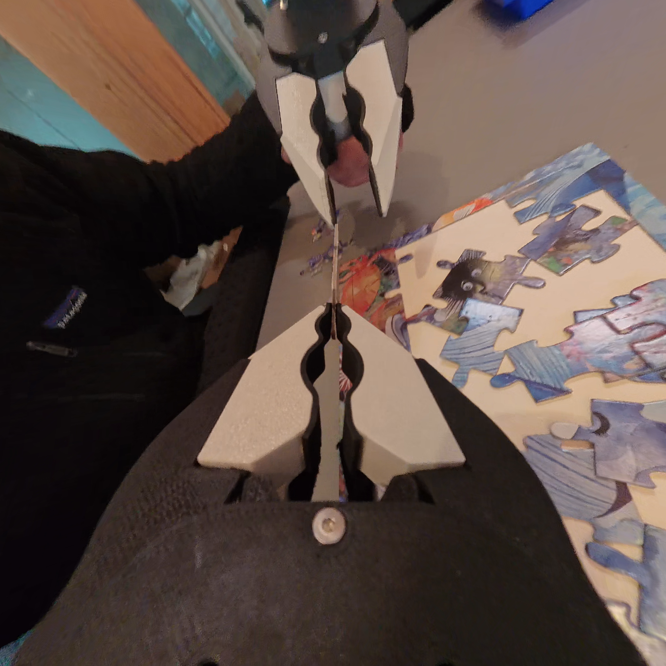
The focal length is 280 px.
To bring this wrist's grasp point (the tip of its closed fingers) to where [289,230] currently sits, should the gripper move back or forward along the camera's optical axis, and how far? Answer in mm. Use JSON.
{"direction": "forward", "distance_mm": 271}

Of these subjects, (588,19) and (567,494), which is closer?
(567,494)

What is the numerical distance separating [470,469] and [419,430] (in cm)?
1.4

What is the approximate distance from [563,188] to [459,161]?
0.110 meters

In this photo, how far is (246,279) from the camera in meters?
0.375

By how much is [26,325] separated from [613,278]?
0.403 metres

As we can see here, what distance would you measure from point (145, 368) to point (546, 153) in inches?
15.54

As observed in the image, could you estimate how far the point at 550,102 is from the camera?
245mm

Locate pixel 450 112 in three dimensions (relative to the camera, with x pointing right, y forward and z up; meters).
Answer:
(0.138, 0.329, 0.259)

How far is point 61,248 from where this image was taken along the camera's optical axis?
10.04 inches

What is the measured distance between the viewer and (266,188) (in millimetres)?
359

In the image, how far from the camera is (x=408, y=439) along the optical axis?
6.9cm

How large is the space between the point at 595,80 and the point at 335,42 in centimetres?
22.3

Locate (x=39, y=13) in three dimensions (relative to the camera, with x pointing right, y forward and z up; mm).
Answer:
(-504, 480, 550)

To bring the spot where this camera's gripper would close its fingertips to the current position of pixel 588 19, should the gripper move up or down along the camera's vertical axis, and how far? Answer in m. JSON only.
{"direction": "up", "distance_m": 0.288}

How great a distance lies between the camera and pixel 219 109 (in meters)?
0.699

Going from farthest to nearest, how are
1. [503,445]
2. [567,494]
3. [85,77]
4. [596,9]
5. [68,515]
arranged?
[85,77] > [596,9] > [68,515] > [567,494] > [503,445]

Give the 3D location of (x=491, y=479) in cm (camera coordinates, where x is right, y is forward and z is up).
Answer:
(3.4, 6.1, -3.2)

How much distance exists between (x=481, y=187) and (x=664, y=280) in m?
0.148

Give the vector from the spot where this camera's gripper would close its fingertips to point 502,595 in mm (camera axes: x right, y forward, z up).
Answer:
(25, -110, -54)

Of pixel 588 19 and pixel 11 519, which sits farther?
pixel 588 19

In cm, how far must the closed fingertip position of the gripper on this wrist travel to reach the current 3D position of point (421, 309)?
9.2

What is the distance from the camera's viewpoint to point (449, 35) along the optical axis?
43.7cm

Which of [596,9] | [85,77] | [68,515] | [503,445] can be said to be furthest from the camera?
[85,77]

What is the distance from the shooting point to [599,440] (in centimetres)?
12.5

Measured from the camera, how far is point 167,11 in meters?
3.077
